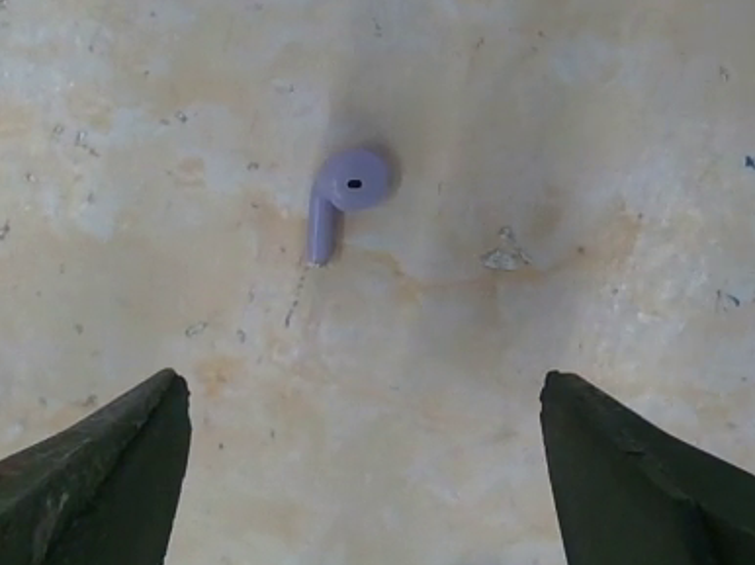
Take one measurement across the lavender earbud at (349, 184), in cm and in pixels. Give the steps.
Real span ≈ 2.8 cm
Endpoints: (307, 232), (378, 153)
Span in the image = √((378 - 307)² + (232 - 153)²) = 106 px
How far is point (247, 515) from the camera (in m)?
0.229
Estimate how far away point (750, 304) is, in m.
0.192
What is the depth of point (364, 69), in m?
0.186
